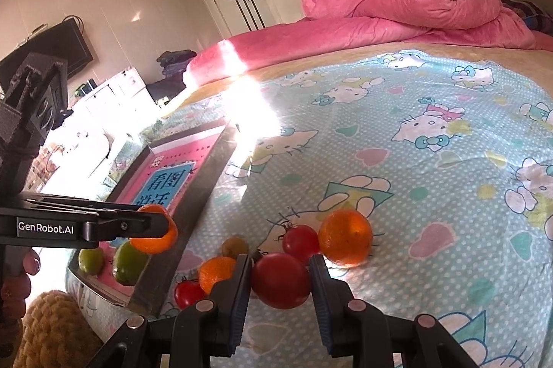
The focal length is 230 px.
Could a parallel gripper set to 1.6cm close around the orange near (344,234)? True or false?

false

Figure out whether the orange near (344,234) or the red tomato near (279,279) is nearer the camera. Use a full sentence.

Looking at the red tomato near (279,279) and the orange near (344,234), the camera sits closer to the red tomato.

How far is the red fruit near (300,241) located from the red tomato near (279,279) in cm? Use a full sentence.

A string stretched from the red fruit near (300,241) to the red tomato near (279,279) would measure 7.4cm.

